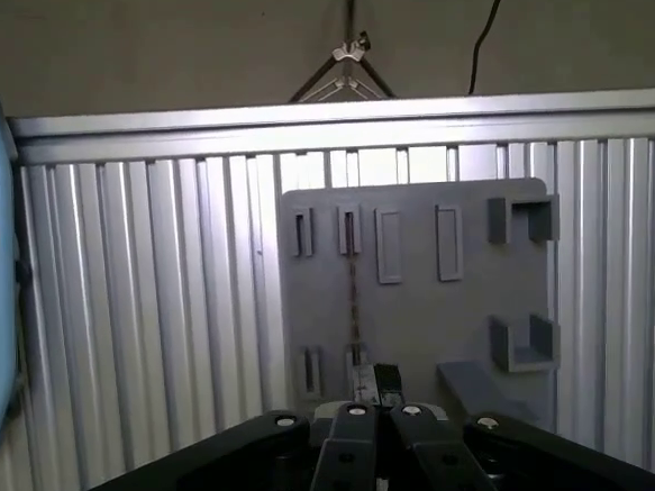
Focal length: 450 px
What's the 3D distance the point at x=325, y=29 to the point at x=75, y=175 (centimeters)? 86.1 cm
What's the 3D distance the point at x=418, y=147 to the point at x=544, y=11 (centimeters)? 98.4 cm
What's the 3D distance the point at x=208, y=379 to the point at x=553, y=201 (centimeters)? 29.7 cm
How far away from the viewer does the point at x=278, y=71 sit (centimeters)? 106.9 cm
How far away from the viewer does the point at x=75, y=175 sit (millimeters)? 356 mm
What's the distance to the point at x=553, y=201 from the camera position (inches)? 11.9 in
